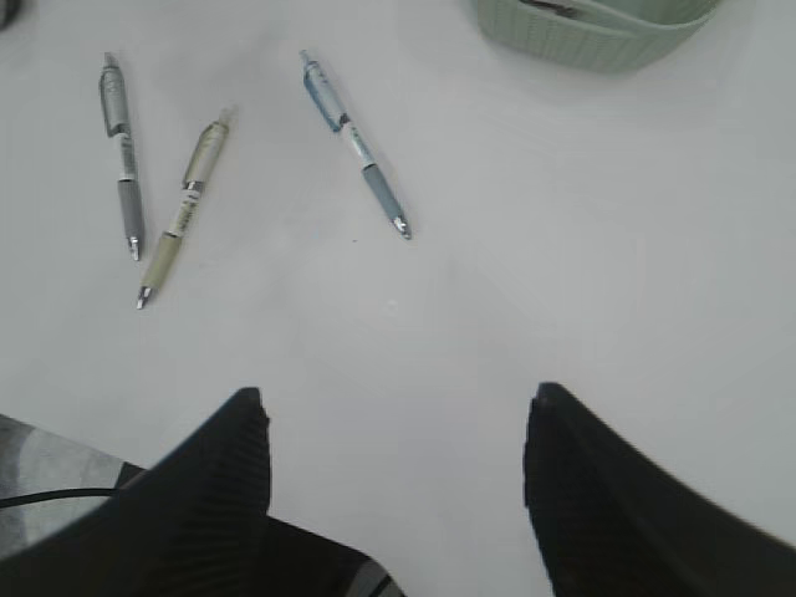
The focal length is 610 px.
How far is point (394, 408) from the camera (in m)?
0.402
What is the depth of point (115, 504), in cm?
7.9
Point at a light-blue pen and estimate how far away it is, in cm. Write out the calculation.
Pixel: (316, 81)
Edges: (301, 57), (409, 238)
Size in the image = sqrt((409 - 301)^2 + (238 - 57)^2) = 211 px
True size ≈ 15.1 cm
Distance = focal length * true size / size in the image = 610 * 15.1 / 211 = 43.7 cm
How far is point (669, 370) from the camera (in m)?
0.390
